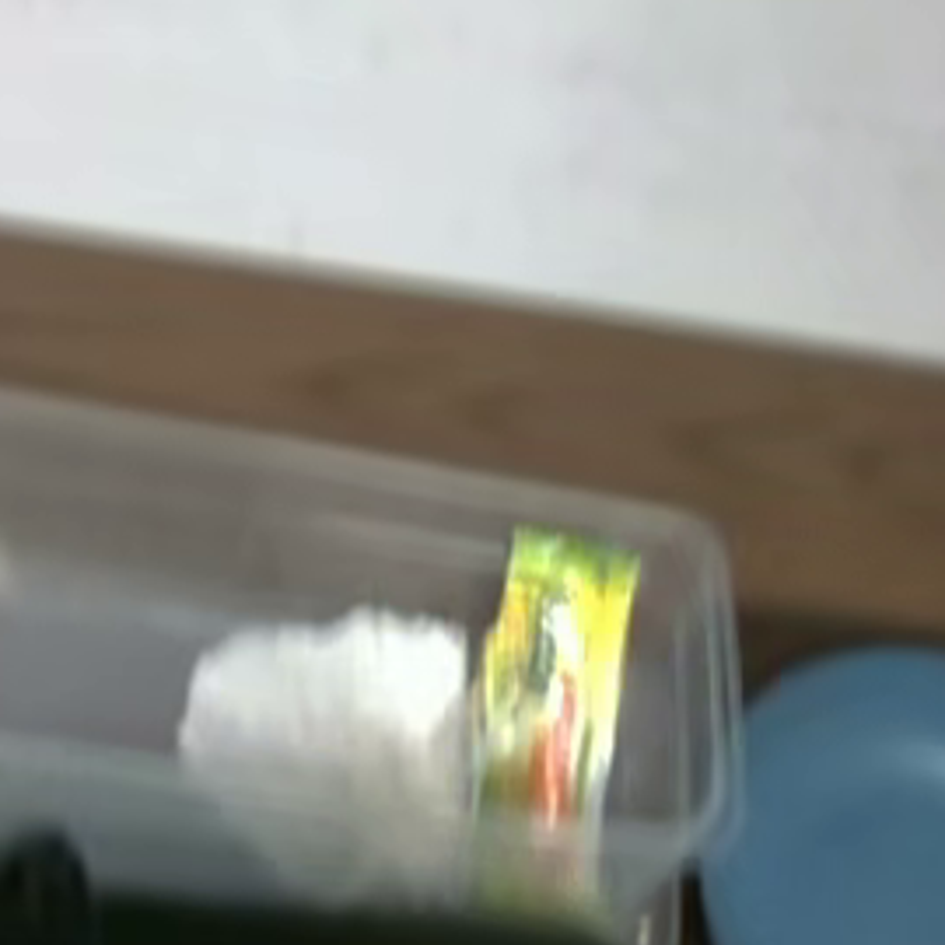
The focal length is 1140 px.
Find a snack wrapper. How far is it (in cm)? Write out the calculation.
Position in the image: (558, 673)
Edges: (482, 668), (621, 688)
Apparent size = √((621 − 482)² + (688 − 668)²) = 140 px
Actual size ≈ 4.9 cm
Depth = focal length × actual size / apparent size = 1140 × 4.9 / 140 = 39.9 cm
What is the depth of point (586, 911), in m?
0.360
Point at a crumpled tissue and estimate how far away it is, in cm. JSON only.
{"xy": [330, 708], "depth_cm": 41.6}
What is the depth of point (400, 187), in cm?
60.1
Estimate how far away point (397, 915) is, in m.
0.356
